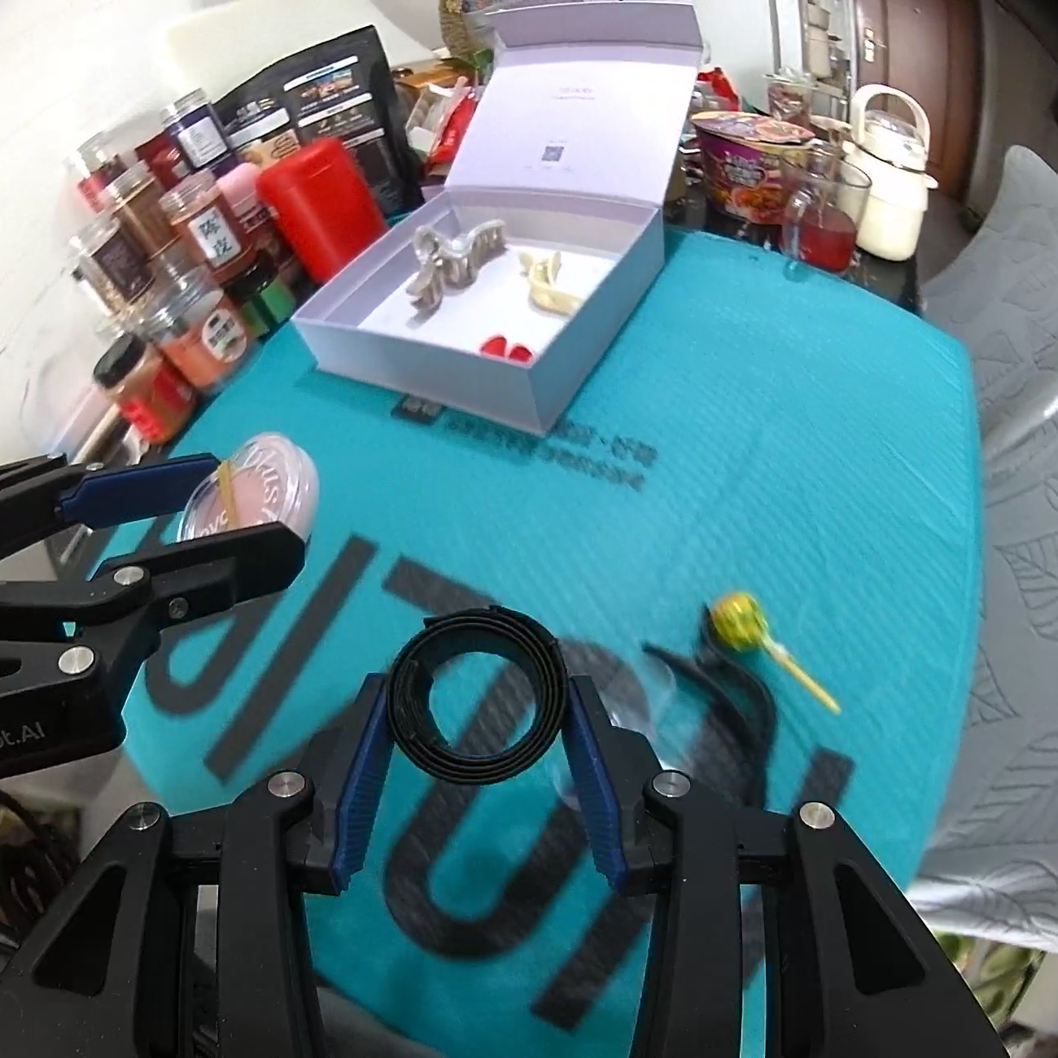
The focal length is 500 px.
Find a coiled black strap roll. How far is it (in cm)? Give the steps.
Pixel: (496, 630)
Opposite edges: (386, 696), (567, 696)
Apparent span = 567 - 386 = 181 px
Actual span ≈ 4.1 cm
Depth = focal length · actual span / apparent span = 500 · 4.1 / 181 = 11.3 cm
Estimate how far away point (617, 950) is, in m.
0.168
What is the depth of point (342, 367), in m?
0.379
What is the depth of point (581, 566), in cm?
26.1
